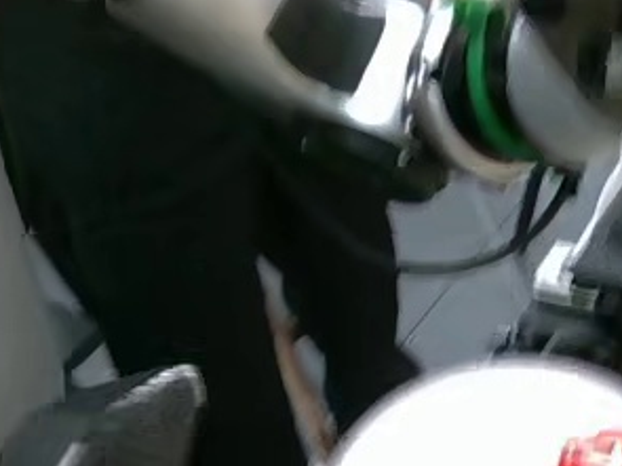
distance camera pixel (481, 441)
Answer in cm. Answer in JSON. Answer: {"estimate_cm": 9.1}
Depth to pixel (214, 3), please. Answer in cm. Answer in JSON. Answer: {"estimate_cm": 29.2}
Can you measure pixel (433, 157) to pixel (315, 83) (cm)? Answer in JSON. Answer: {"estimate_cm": 5.2}
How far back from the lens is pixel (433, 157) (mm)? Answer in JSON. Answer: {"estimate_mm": 312}
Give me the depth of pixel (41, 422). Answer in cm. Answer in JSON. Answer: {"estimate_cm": 8.1}
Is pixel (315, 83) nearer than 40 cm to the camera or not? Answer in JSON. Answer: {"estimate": true}
